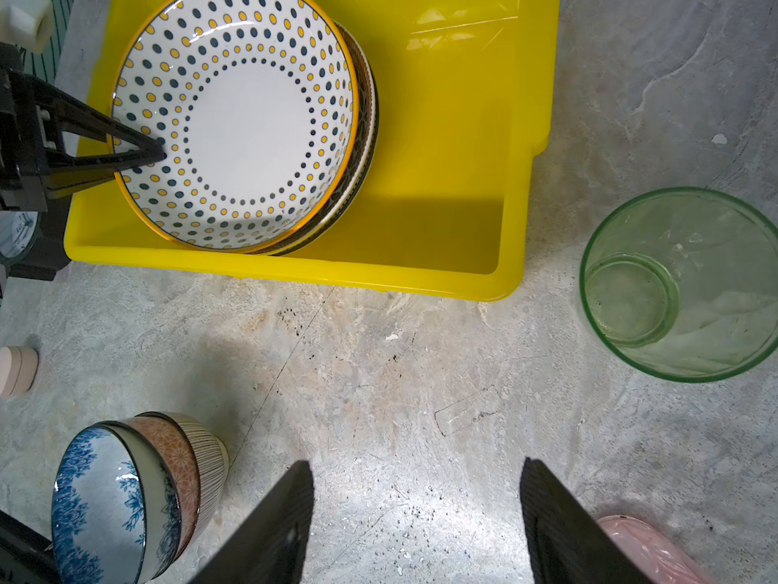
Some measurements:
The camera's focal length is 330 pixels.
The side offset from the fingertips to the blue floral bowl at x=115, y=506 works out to 25 centimeters left.
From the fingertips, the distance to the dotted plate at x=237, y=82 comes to 34 centimeters.
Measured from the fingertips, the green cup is 22 centimeters away.
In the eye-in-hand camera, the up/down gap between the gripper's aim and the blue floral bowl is 19 centimeters down.
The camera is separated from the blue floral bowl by 28 centimeters.
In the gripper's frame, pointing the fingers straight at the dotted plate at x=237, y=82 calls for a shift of 16 centimeters left and 11 centimeters up.
